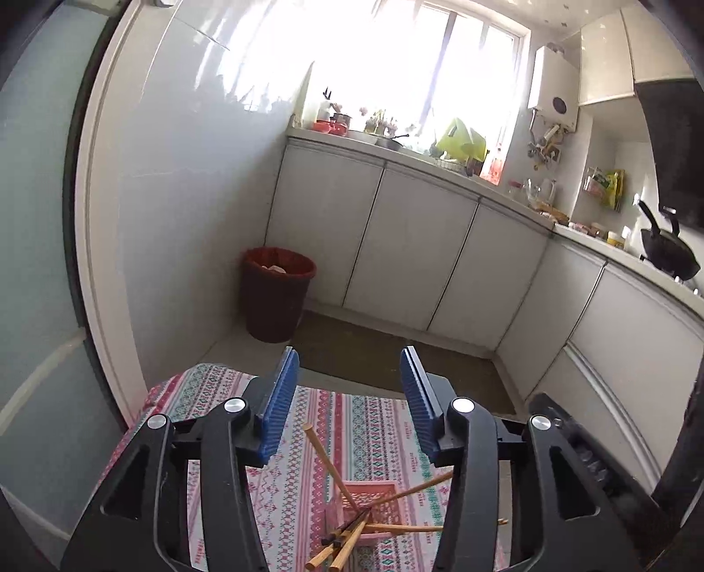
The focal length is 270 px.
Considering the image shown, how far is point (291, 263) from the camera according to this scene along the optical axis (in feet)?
3.485

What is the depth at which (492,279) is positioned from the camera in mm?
1086

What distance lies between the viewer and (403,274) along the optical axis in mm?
1125

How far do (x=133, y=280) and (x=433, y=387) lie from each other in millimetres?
544

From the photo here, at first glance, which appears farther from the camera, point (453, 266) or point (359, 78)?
point (359, 78)

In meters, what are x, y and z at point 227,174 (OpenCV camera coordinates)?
(-0.338, -0.307, 0.638)

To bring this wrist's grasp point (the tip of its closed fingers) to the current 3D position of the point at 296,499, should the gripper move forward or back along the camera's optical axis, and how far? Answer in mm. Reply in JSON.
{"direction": "forward", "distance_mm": 163}

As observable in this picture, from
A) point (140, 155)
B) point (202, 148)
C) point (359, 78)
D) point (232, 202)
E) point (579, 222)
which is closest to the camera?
point (140, 155)

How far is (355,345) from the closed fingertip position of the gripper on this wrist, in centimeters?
102.5

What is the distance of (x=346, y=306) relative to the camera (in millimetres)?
1217

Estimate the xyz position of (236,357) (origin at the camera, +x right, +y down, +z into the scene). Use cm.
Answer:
(-40.5, 24.3, 86.9)

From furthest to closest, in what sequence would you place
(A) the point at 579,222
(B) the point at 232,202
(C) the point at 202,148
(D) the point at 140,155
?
(A) the point at 579,222
(B) the point at 232,202
(C) the point at 202,148
(D) the point at 140,155

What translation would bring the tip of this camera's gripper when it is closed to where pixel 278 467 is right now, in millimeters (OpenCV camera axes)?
(-111, 238, 204)

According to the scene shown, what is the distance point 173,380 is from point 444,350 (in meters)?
1.171

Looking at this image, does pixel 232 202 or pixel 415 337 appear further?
pixel 415 337

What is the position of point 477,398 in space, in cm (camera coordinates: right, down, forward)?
(52.8, 46.9, 98.9)

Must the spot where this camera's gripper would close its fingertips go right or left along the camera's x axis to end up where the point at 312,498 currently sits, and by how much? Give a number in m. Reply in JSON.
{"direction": "left", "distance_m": 0.057}

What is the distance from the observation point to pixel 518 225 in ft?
3.224

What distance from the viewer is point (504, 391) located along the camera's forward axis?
1062mm

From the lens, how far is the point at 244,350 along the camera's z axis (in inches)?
35.89

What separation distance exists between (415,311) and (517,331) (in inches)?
20.15

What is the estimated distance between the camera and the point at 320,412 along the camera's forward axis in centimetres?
45.1

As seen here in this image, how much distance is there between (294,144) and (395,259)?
62.8 centimetres

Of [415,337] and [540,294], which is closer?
[540,294]

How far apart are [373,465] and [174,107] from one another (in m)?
0.721

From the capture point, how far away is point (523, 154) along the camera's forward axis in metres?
1.303

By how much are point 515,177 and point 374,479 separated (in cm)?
172.3
